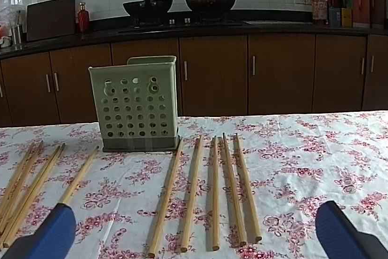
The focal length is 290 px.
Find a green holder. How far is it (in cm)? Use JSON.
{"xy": [134, 104], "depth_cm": 43.7}
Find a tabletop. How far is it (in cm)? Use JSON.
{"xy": [363, 177], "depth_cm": 35.8}
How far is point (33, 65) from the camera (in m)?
1.499
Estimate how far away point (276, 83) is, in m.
1.631
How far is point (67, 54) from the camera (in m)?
1.496
